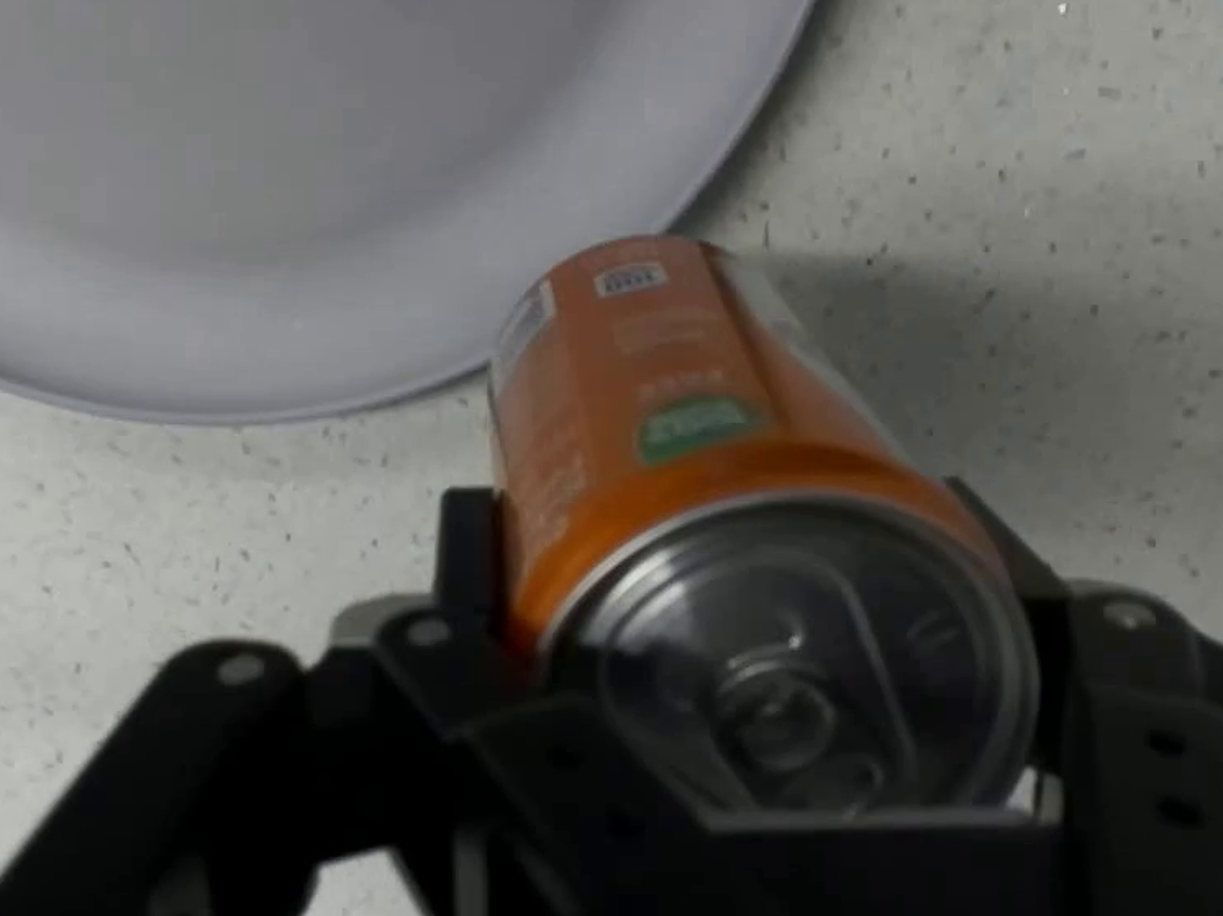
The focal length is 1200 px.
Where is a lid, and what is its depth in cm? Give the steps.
Pixel: (797, 646)
Endpoints: (554, 656), (1032, 656)
Span in the image = 1032 - 554 = 478 px
Physical span ≈ 5.1 cm
Depth = focal length · physical span / span in the image = 1200 · 5.1 / 478 = 12.8 cm
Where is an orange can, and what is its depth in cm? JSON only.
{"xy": [754, 577], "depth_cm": 12.5}
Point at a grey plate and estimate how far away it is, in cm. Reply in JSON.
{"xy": [171, 113], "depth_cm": 25.4}
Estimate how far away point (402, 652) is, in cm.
11.9
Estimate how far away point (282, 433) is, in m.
0.29
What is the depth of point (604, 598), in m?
0.13
